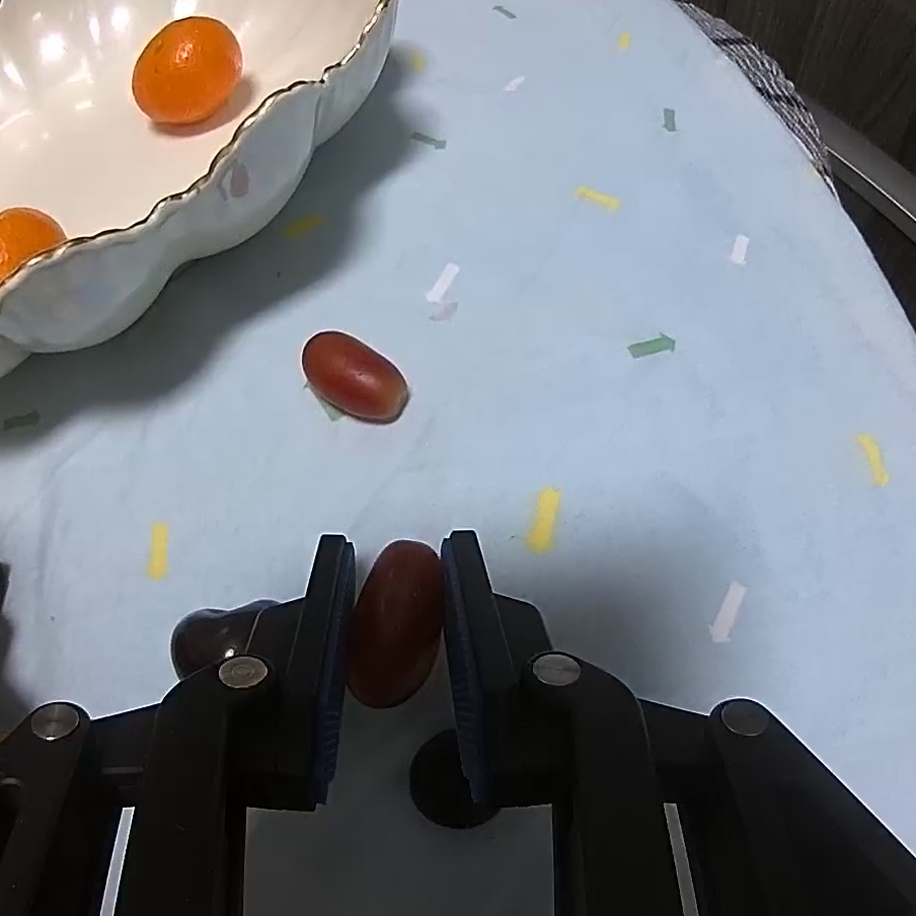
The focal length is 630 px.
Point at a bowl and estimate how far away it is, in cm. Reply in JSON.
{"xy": [17, 108], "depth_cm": 26.0}
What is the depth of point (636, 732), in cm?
6.1
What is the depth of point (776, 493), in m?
0.13
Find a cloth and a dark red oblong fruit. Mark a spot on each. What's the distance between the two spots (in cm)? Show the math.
Cloth: pixel (681, 409), depth ≈ 14.8 cm
Dark red oblong fruit: pixel (344, 369), depth ≈ 15.6 cm
Gap in the image plane ≈ 8.7 cm
Depth gap = 15.6 − 14.8 = 0.8 cm
Distance = √(gap in the image plane² + depth gap²) = √(8.7² + 0.8²) = 8.7 cm
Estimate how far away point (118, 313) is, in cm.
14.4
